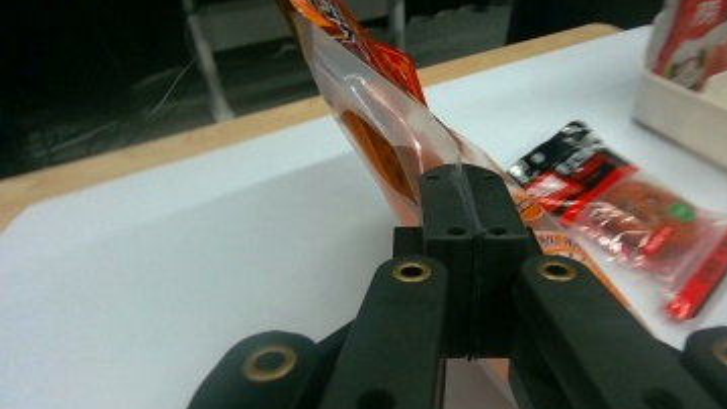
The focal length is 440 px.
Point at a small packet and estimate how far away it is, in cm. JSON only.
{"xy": [677, 241], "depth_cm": 27.6}
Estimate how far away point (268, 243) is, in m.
0.288
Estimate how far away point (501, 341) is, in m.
0.093
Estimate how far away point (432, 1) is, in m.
2.401
